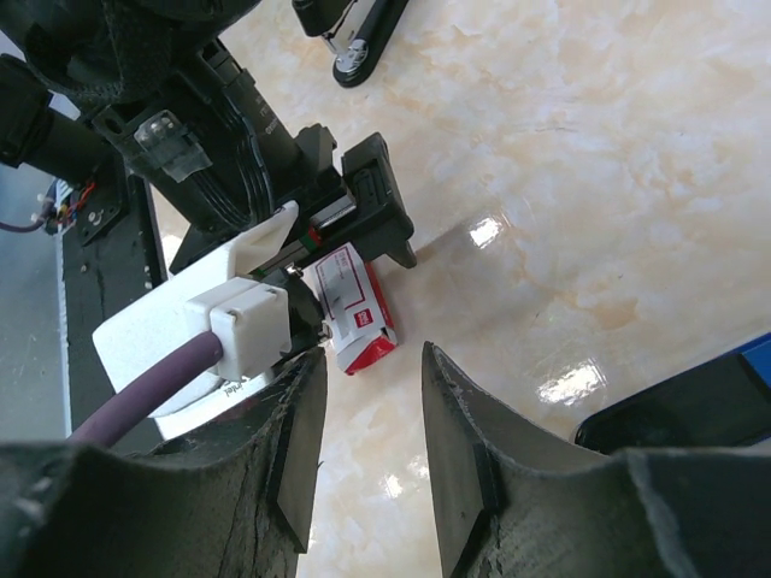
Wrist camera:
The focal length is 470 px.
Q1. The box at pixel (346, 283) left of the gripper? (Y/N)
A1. Y

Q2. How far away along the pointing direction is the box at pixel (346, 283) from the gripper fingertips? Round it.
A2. 4 inches

